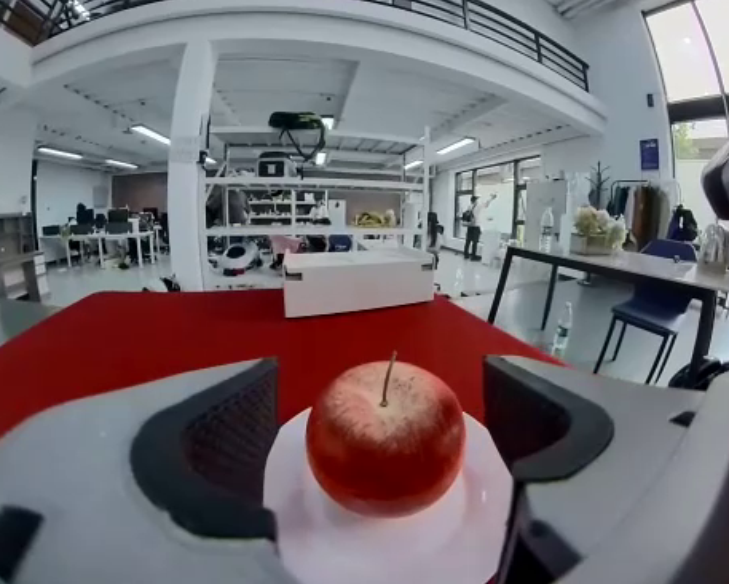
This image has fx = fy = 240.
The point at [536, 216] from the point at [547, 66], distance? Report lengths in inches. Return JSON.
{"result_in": 99.8}
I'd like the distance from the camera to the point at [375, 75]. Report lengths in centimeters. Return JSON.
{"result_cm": 213.3}
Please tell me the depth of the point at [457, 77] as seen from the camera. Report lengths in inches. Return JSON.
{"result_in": 67.0}
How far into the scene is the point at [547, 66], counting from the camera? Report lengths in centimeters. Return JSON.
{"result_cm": 187.5}
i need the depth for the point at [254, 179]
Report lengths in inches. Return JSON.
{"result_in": 66.8}
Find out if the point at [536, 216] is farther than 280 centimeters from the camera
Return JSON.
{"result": true}
